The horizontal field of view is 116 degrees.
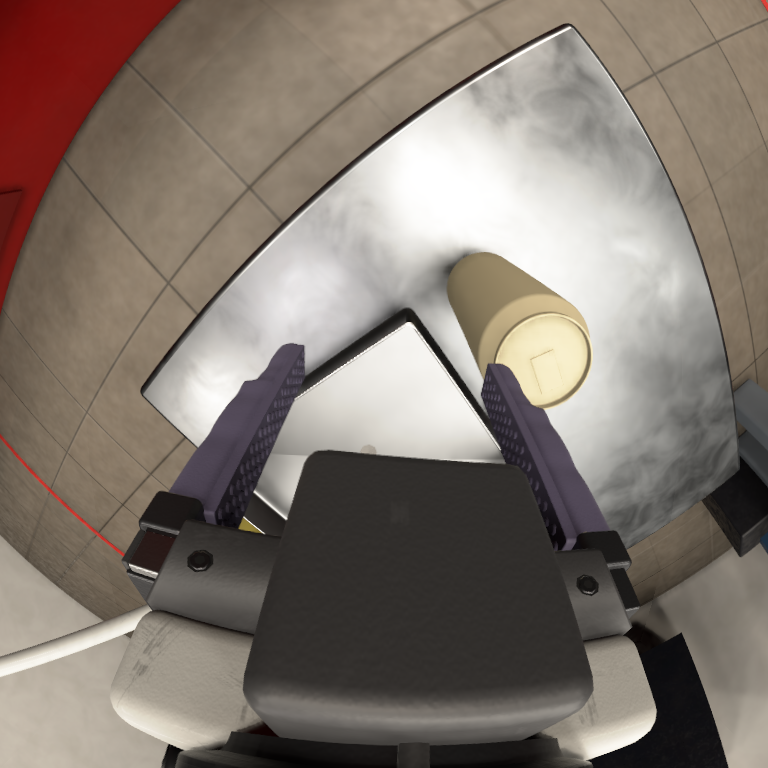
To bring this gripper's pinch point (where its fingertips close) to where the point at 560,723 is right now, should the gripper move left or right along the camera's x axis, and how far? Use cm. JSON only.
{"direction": "right", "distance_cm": 1.9}

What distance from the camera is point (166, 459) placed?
155.2cm

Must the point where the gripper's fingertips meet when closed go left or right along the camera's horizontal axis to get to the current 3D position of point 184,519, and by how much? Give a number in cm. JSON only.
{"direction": "left", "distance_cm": 4.7}

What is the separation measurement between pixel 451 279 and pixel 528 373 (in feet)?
0.497

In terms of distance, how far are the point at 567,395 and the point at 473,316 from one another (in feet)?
0.244

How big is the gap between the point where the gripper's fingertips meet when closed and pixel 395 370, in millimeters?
224

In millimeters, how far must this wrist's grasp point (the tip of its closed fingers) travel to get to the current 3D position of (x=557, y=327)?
90

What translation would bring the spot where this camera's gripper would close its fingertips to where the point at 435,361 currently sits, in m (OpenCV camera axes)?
(0.048, -0.017, 0.217)

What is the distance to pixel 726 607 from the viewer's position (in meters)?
1.626

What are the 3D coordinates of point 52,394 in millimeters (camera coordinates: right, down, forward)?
(-1696, 54, 1420)

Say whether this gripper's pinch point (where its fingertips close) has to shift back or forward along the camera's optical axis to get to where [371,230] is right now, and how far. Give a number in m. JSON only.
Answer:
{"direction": "forward", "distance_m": 0.160}

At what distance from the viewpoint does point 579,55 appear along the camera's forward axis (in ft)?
0.753

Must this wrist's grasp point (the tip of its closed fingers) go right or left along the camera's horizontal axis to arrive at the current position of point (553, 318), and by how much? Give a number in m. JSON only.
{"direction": "right", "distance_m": 0.083}

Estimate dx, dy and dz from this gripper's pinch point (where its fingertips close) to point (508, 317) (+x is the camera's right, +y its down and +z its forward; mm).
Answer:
(60, -29, 21)

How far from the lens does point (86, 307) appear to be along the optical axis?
47.40 inches

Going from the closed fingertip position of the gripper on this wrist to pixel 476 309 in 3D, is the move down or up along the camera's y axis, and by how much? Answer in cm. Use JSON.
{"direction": "up", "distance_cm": 4.0}

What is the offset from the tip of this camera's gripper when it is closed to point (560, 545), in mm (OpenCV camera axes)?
(38, 45, -89)

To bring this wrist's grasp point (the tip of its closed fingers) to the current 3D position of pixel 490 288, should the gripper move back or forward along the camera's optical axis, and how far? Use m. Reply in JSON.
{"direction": "forward", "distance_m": 0.058}

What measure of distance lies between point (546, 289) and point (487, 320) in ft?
0.137

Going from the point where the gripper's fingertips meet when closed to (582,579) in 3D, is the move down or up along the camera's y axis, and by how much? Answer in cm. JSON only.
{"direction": "down", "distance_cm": 4.1}
